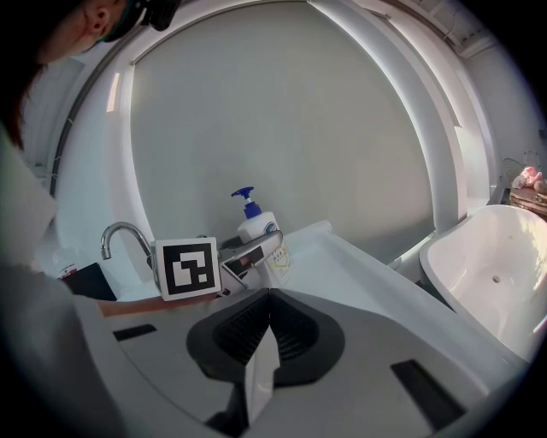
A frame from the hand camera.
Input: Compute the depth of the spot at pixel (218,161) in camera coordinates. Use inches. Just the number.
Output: 17
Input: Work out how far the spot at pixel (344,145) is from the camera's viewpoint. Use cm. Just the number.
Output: 43
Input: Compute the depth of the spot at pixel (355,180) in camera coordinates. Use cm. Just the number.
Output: 45
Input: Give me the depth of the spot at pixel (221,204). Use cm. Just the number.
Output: 47
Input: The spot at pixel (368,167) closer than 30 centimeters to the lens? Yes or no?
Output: No.
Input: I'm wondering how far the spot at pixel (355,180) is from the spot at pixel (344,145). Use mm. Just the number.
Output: 150
